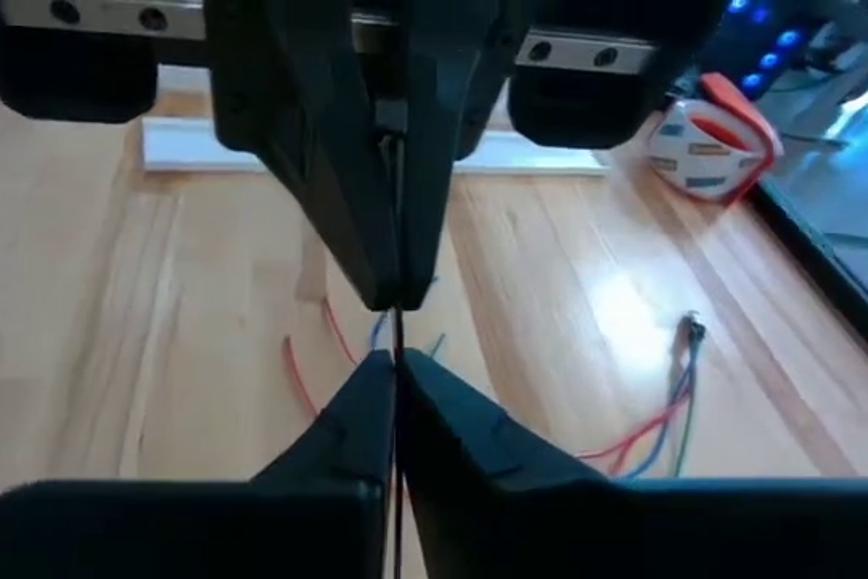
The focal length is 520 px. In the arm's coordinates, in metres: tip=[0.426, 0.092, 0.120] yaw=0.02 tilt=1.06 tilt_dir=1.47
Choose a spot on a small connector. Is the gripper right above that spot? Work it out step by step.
Small connector: at (691, 328)
Where the gripper would land: (313, 547)
Offset right in the picture: about 0.256 m
Offset up in the picture: about 0.152 m
Picture right, in the arm's axes = (cos(yaw), sin(yaw)) = (cos(0.02), sin(0.02)) = (1.000, 0.020)
Picture up, in the arm's axes = (-sin(yaw), cos(yaw)) = (-0.020, 1.000)
Move = offset right * picture right + offset up * picture up = 0.256 * (1.000, 0.020) + 0.152 * (-0.020, 1.000) = (0.253, 0.157) m
Goal = tip + move = (0.426, 0.092) + (0.253, 0.157) = (0.679, 0.249) m
Distance to move = sqrt(0.253^2 + 0.157^2) = 0.298 m
Lined up (within 0.02 m)? 0.298 >= 0.02, so no
